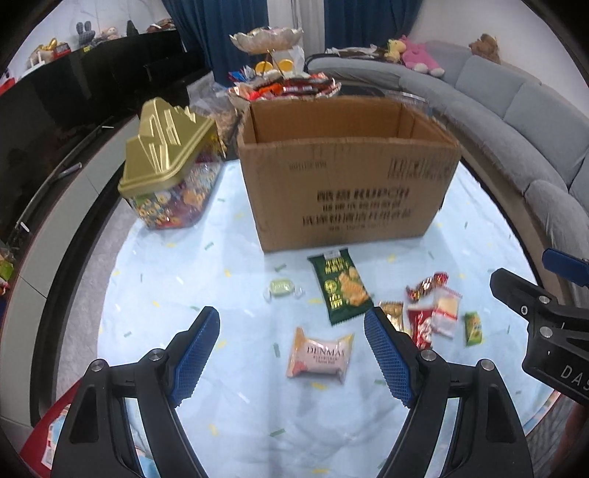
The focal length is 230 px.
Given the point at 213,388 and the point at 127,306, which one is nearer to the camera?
the point at 213,388

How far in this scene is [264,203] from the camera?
0.722ft

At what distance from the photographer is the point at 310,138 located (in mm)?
305

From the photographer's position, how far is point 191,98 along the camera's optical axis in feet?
1.293

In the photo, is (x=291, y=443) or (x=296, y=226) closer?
(x=291, y=443)

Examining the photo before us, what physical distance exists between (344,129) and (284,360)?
1.033ft

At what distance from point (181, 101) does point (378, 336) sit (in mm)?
2149

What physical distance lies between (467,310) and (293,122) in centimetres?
34.6

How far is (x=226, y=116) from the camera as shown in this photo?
1.865 ft

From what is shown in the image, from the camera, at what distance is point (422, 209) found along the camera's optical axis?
241 millimetres

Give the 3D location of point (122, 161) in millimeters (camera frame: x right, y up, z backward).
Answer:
(-1085, 564, -1068)

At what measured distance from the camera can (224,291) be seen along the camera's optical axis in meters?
0.263

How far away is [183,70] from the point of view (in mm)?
1385

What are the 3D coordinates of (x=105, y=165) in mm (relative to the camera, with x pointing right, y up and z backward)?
(-1084, 492, -917)

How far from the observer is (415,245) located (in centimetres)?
28.3

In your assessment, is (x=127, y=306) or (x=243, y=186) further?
(x=243, y=186)

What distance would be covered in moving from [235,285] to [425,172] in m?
0.251

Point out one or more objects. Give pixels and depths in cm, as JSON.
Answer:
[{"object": "pale blue cloth", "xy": [166, 294], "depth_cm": 26.3}, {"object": "gold-lidded jar", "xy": [166, 173], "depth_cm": 25.5}, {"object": "small pale green candy", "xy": [282, 288], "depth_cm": 25.5}, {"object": "pink Denmark packet", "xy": [319, 356], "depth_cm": 18.9}, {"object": "open cardboard box", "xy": [346, 191], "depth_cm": 21.4}, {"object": "dark green packet", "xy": [341, 291], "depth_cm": 24.4}]
